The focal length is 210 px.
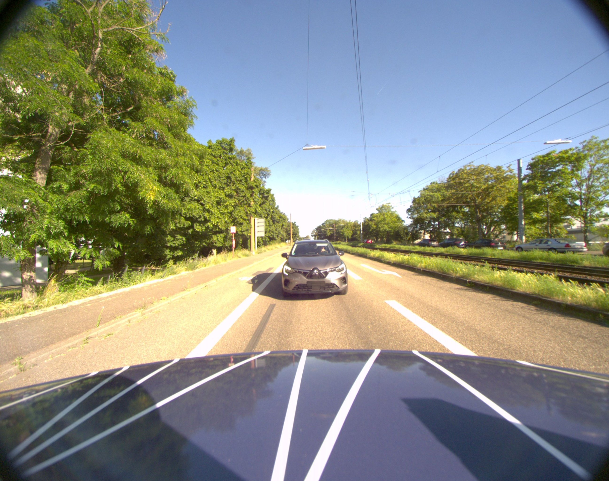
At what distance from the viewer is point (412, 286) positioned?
7.41 m

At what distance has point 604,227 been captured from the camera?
22.5 m

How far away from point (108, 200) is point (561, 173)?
119 ft

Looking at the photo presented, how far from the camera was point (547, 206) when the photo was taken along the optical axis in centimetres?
2481

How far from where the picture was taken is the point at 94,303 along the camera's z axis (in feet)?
20.4

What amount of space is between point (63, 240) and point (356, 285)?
30.4ft

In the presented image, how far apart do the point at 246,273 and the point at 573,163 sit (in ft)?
113

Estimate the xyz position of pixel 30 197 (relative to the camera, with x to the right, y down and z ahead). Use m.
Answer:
(-6.99, -1.16, 5.44)

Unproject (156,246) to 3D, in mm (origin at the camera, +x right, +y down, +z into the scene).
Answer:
(-8713, 181, 12504)

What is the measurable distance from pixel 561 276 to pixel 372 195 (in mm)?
20237

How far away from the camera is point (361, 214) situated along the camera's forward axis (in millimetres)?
78441

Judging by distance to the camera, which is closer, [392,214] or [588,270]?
[588,270]

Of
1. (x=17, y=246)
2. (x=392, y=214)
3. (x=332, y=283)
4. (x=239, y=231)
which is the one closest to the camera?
(x=332, y=283)

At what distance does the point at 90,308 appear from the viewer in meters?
5.67

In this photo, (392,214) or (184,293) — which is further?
(392,214)

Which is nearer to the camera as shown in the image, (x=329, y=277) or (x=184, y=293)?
(x=329, y=277)

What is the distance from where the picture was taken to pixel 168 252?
12380 millimetres

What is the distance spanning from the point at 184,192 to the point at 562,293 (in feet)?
36.1

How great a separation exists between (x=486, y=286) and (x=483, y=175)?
107 ft

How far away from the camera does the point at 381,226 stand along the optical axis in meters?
69.1

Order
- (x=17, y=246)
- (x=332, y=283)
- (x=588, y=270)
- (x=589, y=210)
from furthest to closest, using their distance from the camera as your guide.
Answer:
1. (x=589, y=210)
2. (x=588, y=270)
3. (x=17, y=246)
4. (x=332, y=283)

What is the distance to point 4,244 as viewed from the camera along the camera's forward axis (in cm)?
524

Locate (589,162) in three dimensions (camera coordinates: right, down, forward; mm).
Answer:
(32621, -9198, 24592)
